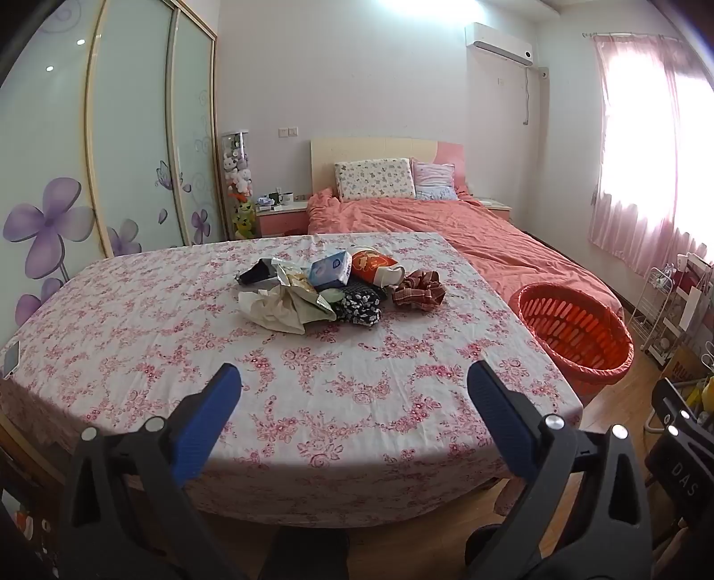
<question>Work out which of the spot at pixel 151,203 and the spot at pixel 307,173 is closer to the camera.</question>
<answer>spot at pixel 151,203</answer>
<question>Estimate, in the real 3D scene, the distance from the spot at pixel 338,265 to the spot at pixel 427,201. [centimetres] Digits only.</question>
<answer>201.4</answer>
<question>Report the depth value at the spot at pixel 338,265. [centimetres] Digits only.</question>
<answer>39.8</answer>
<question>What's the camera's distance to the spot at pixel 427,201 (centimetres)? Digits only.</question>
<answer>217.0</answer>
